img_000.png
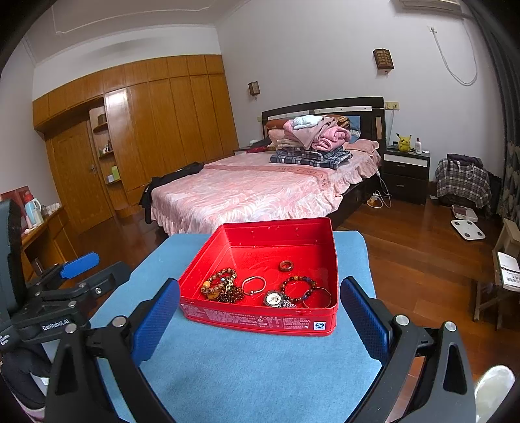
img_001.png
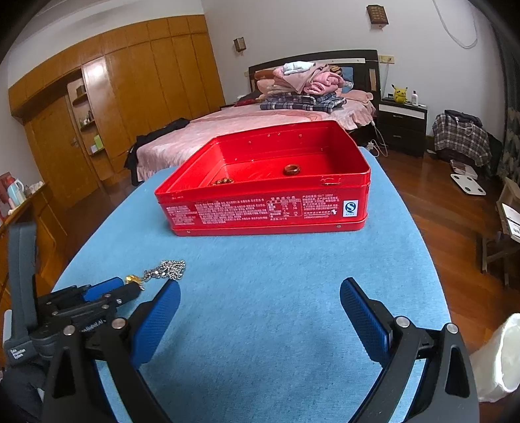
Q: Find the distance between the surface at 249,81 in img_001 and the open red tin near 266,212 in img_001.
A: 3.340 meters
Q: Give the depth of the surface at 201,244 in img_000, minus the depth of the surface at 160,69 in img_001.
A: -1.830 meters
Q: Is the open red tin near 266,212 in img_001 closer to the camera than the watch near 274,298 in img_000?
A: yes
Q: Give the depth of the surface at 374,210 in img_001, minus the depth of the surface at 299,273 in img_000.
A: -0.142 meters
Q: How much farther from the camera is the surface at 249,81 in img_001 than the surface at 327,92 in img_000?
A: 0.793 meters
